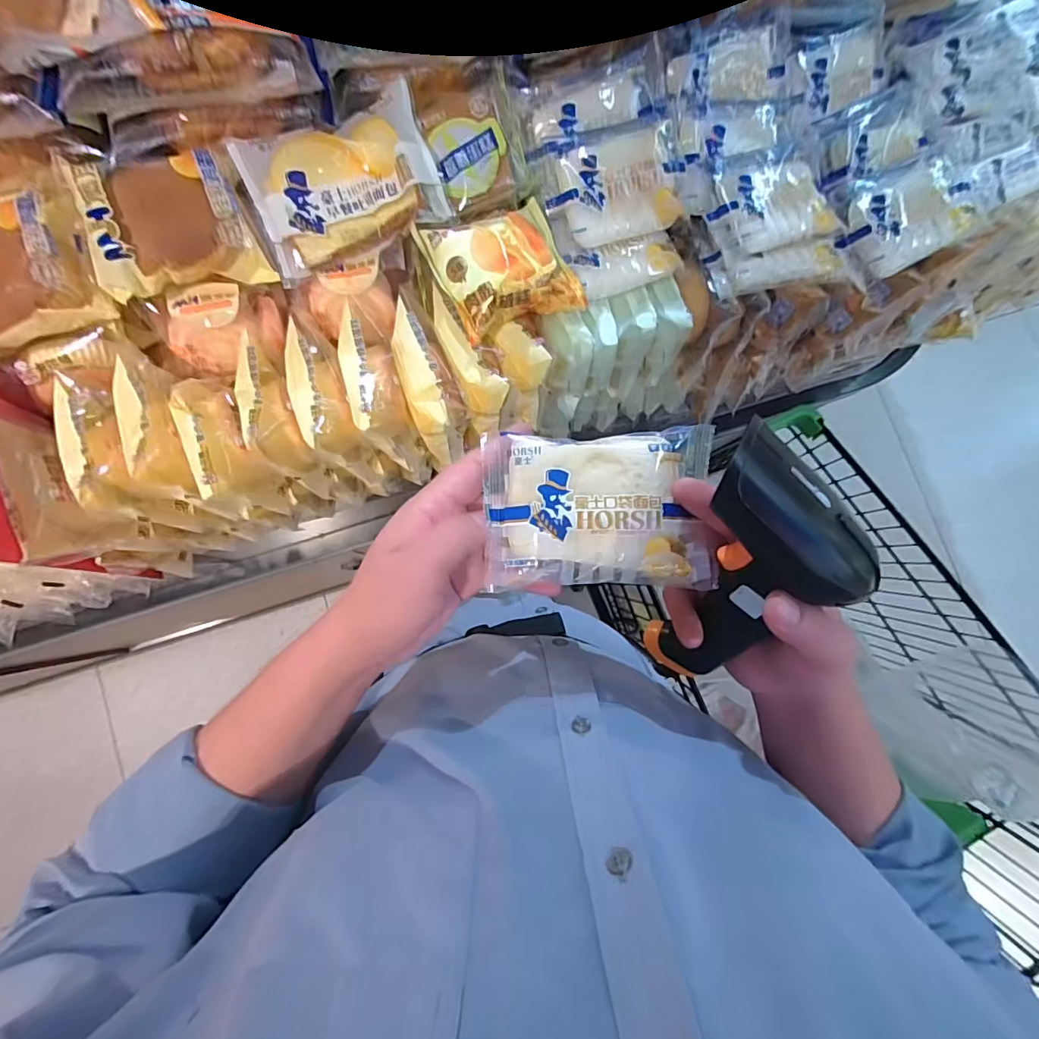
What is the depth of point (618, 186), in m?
0.40
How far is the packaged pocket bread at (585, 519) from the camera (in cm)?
28.0
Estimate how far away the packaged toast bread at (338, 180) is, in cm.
37.5
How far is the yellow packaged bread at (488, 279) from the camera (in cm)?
39.3
